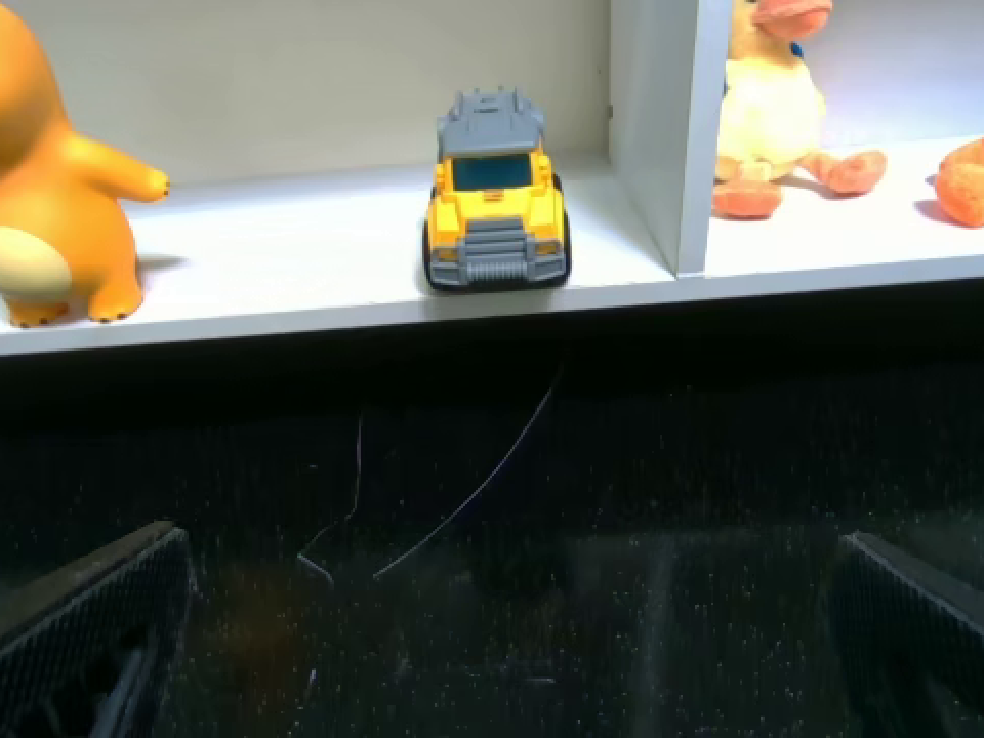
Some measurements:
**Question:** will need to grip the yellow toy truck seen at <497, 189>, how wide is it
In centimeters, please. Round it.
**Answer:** 6 centimeters

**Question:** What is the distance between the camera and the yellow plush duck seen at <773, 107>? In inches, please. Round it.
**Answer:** 13 inches

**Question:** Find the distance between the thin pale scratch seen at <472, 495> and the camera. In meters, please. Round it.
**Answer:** 0.33 meters

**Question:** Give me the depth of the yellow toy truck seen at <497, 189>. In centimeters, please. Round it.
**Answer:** 30 centimeters

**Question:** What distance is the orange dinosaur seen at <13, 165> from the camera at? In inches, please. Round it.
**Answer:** 11 inches

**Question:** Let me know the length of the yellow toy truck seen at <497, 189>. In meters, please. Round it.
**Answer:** 0.09 meters

